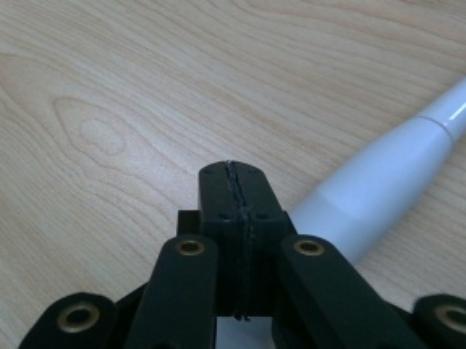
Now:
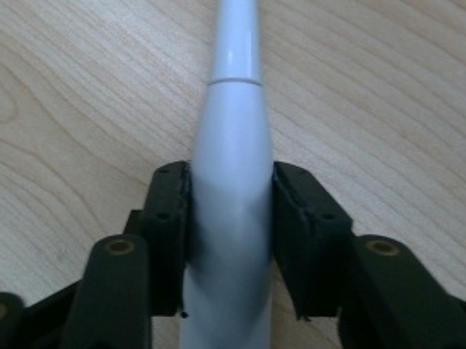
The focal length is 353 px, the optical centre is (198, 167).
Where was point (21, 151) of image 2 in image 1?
[128, 175]
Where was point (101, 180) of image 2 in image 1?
[196, 193]
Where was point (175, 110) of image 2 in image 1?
[256, 135]
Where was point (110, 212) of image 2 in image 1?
hidden
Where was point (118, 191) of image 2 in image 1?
hidden
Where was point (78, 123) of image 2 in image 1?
[176, 150]
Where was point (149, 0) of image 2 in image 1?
[227, 63]
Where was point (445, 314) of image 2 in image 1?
on the gripper
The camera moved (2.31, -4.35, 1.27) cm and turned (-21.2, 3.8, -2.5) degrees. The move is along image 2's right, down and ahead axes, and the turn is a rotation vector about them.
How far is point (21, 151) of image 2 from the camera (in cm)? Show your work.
In image 1: (128, 175)
Lens distortion: small
Corrected for the turn = (128, 175) rotated by (21.2, -3.8, 2.5) degrees = (100, 34)
Shift in y = 34 − 151 = -117 px
Pixels from centre = 34 − 167 = -133 px
Depth = (focal length × move down − pixels from centre × move ahead) ÷ shift = (353 × (-4.35) − (-133) × 1.27) ÷ (-117) = (-1535.55 − (-168.91)) ÷ (-117) = -1366.64 ÷ (-117) = 11.7 cm
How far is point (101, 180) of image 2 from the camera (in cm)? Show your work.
In image 1: (196, 193)
Lens distortion: small
Corrected for the turn = (196, 193) rotated by (21.2, -3.8, 2.5) degrees = (173, 58)
Shift in y = 58 − 180 = -122 px
Pixels from centre = 58 − 167 = -109 px
Depth = (focal length × move down − pixels from centre × move ahead) ÷ shift = (353 × (-4.35) − (-109) × 1.27) ÷ (-122) = (-1535.55 − (-138.43)) ÷ (-122) = -1397.12 ÷ (-122) = 11.5 cm
